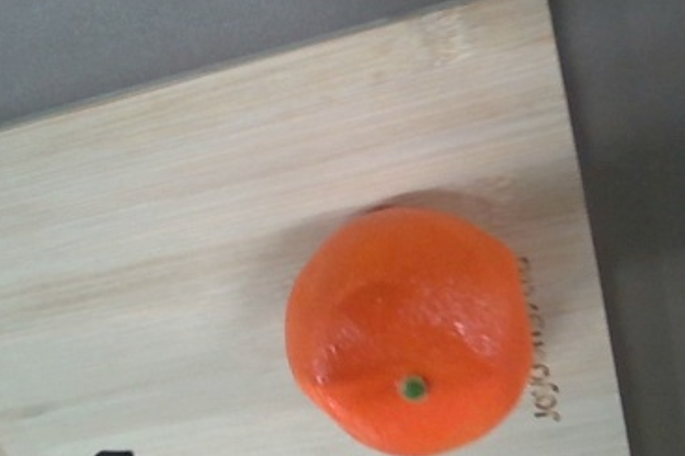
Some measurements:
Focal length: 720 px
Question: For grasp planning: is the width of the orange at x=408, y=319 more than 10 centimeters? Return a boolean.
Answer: False

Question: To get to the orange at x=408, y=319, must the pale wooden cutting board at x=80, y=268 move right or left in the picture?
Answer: right

